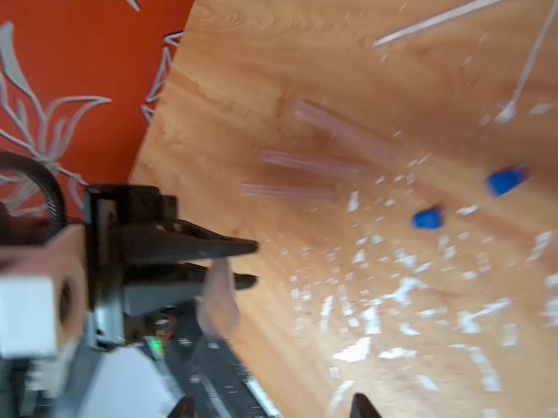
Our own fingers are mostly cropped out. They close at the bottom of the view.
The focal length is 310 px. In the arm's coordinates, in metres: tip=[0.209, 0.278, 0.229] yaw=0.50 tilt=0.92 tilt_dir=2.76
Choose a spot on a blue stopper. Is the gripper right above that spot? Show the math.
Blue stopper: pixel (507, 179)
Where the gripper would land: (446, 344)
Offset right in the picture ≈ 0.054 m
Offset up in the picture ≈ 0.118 m
Picture right, in the arm's axes = (cos(yaw), sin(yaw)) = (cos(0.50), sin(0.50)) = (0.878, 0.479)
Picture up, in the arm's axes = (-sin(yaw), cos(yaw)) = (-0.479, 0.878)
Move = offset right * picture right + offset up * picture up = 0.054 * (0.878, 0.479) + 0.118 * (-0.479, 0.878) = (-0.009, 0.129) m
Goal = tip + move = (0.209, 0.278) + (-0.009, 0.129) = (0.200, 0.407) m
Length of the move = sqrt((-0.009)^2 + 0.129^2) = 0.129 m
Lined up (within 0.02 m)? 0.129 >= 0.02, so no
